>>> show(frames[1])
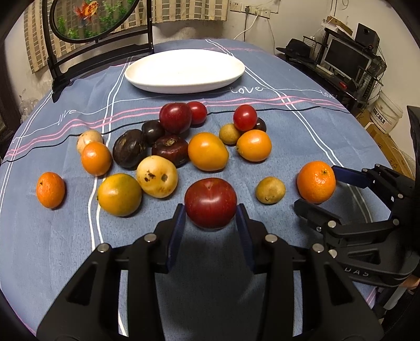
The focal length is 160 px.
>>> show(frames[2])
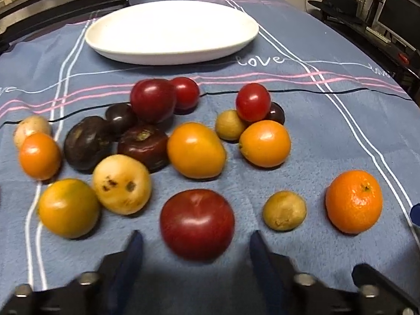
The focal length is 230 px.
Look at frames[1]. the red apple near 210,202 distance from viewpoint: 11.1 centimeters
